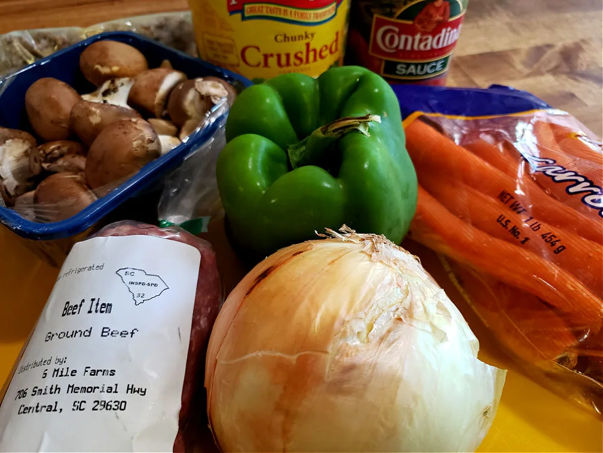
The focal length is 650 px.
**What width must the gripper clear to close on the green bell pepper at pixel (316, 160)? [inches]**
3.6 inches

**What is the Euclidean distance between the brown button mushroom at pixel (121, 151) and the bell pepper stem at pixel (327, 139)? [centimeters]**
The distance is about 10.3 centimeters.

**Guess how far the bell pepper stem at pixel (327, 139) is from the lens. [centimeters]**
Approximately 30.3 centimeters.

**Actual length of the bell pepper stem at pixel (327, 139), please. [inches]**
I'd guess 1.8 inches.

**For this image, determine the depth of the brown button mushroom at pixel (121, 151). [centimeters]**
Around 32.3 centimeters.

